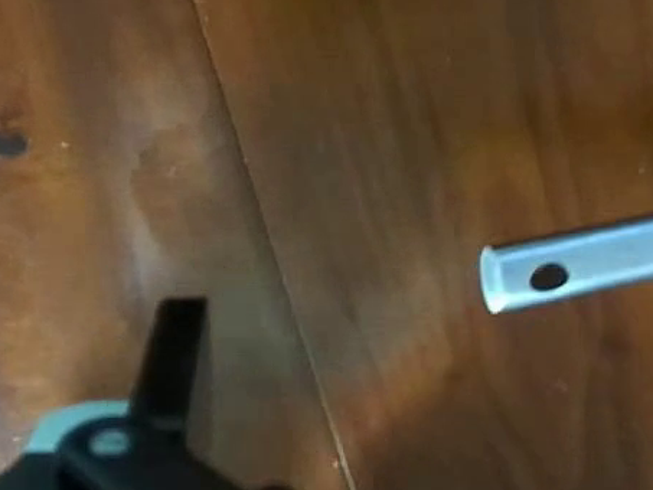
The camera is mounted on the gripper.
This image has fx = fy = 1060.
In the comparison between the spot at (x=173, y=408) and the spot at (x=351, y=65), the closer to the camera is the spot at (x=173, y=408).
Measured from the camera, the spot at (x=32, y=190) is 46.5 cm away.
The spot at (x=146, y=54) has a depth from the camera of 44.6 cm.
